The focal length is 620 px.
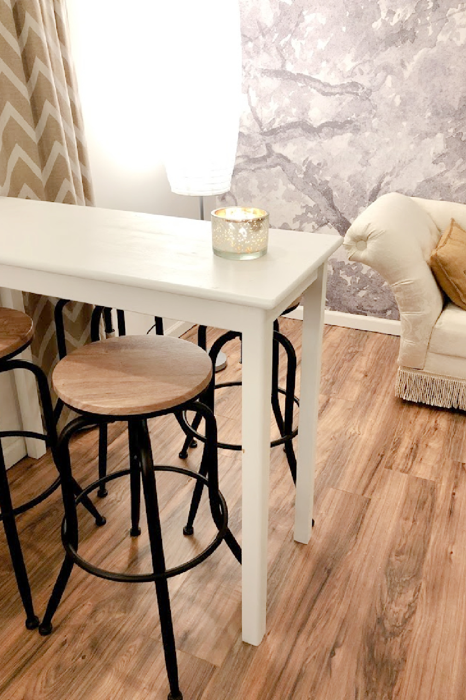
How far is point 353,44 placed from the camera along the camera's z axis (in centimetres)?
299

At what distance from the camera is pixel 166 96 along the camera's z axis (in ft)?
8.39

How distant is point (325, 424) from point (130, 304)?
138 cm

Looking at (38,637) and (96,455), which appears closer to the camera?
(38,637)

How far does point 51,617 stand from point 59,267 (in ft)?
2.95

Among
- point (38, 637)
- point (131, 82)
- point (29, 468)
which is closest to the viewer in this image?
point (38, 637)

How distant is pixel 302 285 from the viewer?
1357 mm

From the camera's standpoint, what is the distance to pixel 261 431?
128 cm

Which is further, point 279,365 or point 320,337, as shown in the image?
point 279,365

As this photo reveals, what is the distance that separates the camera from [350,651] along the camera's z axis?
1.52 metres

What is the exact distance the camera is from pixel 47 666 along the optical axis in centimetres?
148

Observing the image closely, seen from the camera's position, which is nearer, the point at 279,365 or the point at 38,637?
the point at 38,637

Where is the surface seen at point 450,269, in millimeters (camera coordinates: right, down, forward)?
(875, -321, 2477)

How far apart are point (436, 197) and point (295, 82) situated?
92 centimetres

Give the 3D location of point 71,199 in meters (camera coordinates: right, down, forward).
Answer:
(-0.56, -0.52, 2.11)

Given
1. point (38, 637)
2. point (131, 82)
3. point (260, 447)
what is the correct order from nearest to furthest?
point (260, 447), point (38, 637), point (131, 82)

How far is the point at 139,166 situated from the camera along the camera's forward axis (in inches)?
109

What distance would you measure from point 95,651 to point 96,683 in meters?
0.09

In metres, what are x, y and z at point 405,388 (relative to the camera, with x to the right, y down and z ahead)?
(0.73, 0.16, 2.63)

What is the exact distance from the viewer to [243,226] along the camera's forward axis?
1.30 meters

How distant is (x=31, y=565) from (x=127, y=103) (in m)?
1.86

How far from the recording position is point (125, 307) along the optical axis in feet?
4.31

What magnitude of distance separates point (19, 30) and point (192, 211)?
5.02 feet
